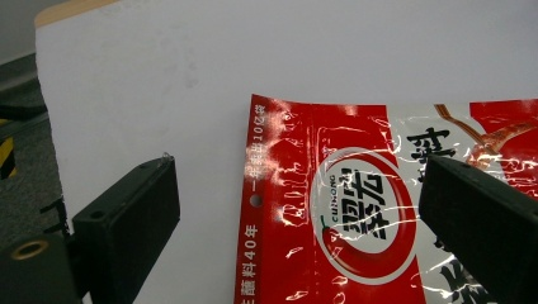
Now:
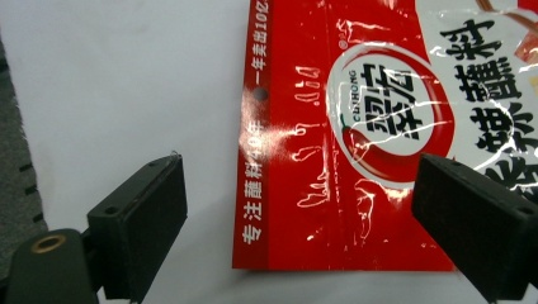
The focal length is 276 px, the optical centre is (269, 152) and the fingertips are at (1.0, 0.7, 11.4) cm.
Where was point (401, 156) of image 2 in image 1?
[371, 254]
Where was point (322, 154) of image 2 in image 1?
[305, 251]
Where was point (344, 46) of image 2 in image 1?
[326, 152]
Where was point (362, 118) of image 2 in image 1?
[339, 219]
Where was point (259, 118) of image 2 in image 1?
[255, 221]
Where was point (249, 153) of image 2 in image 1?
[246, 255]
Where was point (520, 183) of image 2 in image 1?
[469, 283]
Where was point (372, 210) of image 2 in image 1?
out of view
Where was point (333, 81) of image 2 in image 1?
[316, 184]
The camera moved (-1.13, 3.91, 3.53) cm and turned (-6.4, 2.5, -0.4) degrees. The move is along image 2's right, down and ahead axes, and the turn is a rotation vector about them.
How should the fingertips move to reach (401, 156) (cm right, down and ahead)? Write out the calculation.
In image 1: (371, 254)
Lens distortion: small
Corrected for the turn = (371, 254) rotated by (6.4, -2.5, 0.4) degrees = (354, 220)
Shift in y = 220 - 156 = 64 px
Pixels from centre = 220 - 152 = 68 px
Depth = (focal length * move down - pixels from centre * move ahead) / shift = (276 * 3.91 - 68 * 3.53) / 64 = (1079.16 - 240.04) / 64 = 839.12 / 64 = 13.1 cm
Right of the camera = (x - centre x) * depth / focal length = (401 - 269) * 13.1 / 276 = 6.3 cm
Down from the camera = (y - centre y) * depth / focal length = (156 - 152) * 13.1 / 276 = 0.2 cm
From the fingertips = (right, down, depth) - fingertips = (6.3, 0.2, 13.1) - (1.0, 0.7, 11.4) = (5.3, -0.5, 1.7) cm
Between the fingers? no
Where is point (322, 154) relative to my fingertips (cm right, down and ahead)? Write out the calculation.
In image 1: (305, 251)
Lens distortion: small
Corrected for the turn = (305, 251) rotated by (6.4, -2.5, 0.4) degrees = (291, 217)
Shift in y = 217 - 154 = 63 px
Pixels from centre = 217 - 152 = 65 px
Depth = (focal length * move down - pixels from centre * move ahead) / shift = (276 * 3.91 - 65 * 3.53) / 63 = (1079.16 - 229.45) / 63 = 849.71 / 63 = 13.5 cm
Right of the camera = (x - centre x) * depth / focal length = (322 - 269) * 13.5 / 276 = 2.6 cm
Down from the camera = (y - centre y) * depth / focal length = (154 - 152) * 13.5 / 276 = 0.1 cm
From the fingertips = (right, down, depth) - fingertips = (2.6, 0.1, 13.5) - (1.0, 0.7, 11.4) = (1.6, -0.6, 2.1) cm
Between the fingers? no
